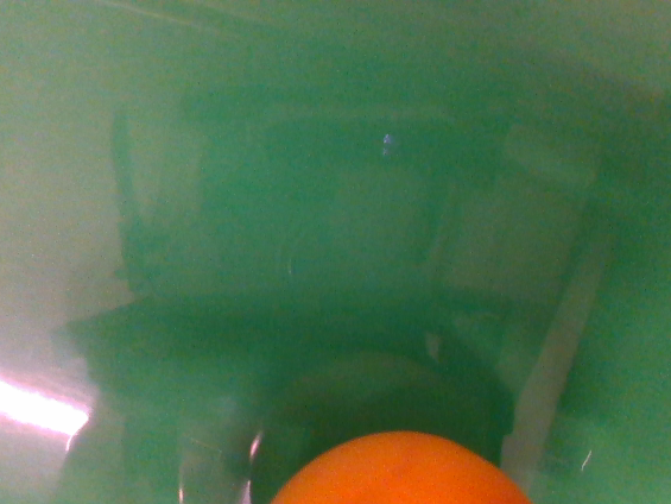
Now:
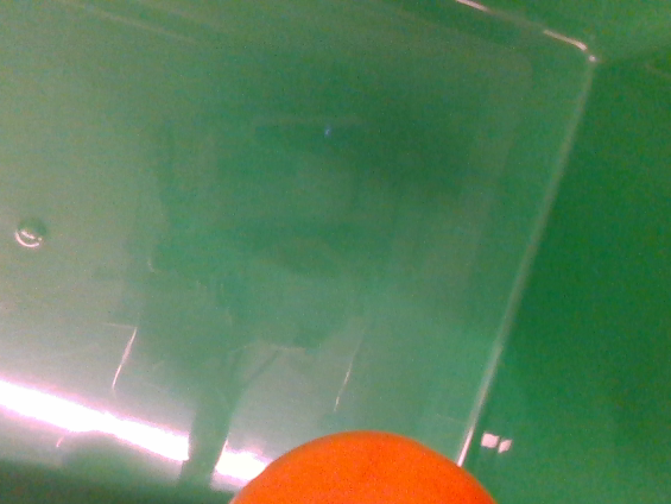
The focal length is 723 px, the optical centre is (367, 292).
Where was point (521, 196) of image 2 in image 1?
out of view
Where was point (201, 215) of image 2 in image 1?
[253, 139]
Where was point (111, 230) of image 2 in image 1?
[99, 162]
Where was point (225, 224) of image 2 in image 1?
[293, 155]
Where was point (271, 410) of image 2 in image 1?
hidden
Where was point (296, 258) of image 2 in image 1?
[411, 216]
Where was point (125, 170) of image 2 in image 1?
[123, 56]
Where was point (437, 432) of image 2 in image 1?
out of view
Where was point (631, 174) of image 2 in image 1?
out of view
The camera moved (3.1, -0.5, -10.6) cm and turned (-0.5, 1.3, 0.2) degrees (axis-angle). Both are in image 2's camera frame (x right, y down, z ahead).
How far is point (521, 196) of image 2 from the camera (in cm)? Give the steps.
In image 1: out of view, so can't triangulate
Depth ≈ 26.6 cm
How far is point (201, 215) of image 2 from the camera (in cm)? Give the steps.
In image 1: (253, 139)
Lens distortion: small
Without the rotation = (253, 139) rotated by (0.5, -1.3, -0.2) degrees = (235, 132)
Shift in y = 132 − 215 = -83 px
Pixels from centre = 132 − 292 = -160 px
Depth = (focal length × move down − pixels from centre × move ahead) ÷ shift = (723 × (-0.5) − (-160) × (-10.6)) ÷ (-83) = (-361.5 − 1696) ÷ (-83) = -2057.5 ÷ (-83) = 24.8 cm
